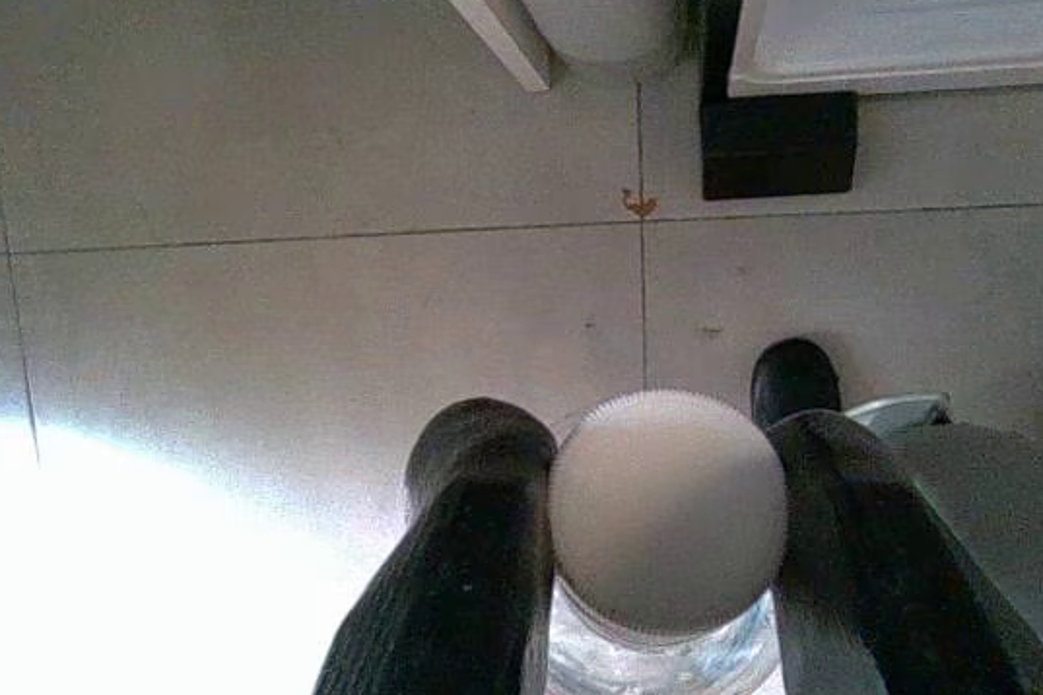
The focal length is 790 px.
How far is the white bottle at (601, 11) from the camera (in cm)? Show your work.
Physical size ≈ 9.3 cm
Opposite edges: (531, 11), (684, 11)
Apparent size = 684 - 531 = 153 px
Depth = focal length * physical size / apparent size = 790 * 9.3 / 153 = 48.0 cm
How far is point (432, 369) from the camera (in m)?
0.660
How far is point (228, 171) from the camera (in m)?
0.658
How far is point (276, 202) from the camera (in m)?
0.657
